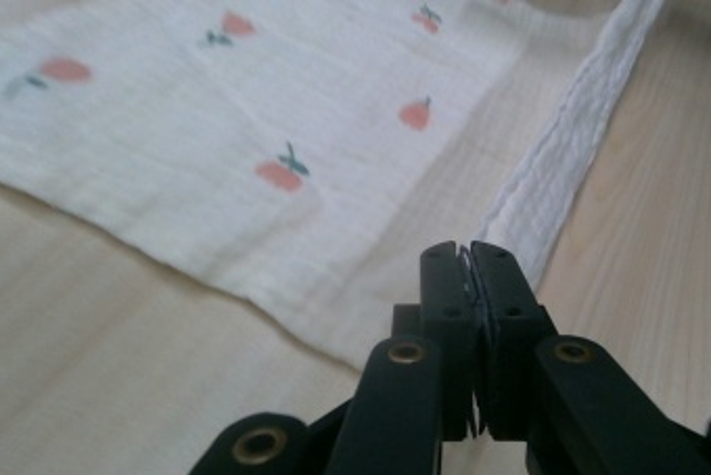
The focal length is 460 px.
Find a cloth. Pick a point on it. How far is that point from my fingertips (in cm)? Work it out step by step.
Where the fingertips would meet: at (459, 281), depth ≈ 11.4 cm
Cloth: at (285, 141), depth ≈ 18.9 cm
Forward = object depth − fingertip depth = 18.9 − 11.4 = 7.5 cm
Right of the fingertips ≈ -6.6 cm
Down from the fingertips ≈ -5.3 cm
Distance = √(forward² + right² + down²) = √(7.5² + (-6.6)² + (-5.3)²) = 11.3 cm
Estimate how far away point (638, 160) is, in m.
0.240
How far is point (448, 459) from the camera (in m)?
0.138
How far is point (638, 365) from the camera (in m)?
0.172
